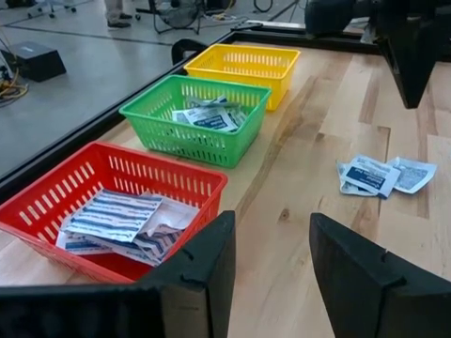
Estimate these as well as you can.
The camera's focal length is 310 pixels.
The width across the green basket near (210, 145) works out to 15.6 centimetres.
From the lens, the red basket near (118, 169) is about 30.0 centimetres away.
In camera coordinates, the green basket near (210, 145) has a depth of 33.0 centimetres.
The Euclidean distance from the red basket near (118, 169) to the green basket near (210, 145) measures 9.6 centimetres.
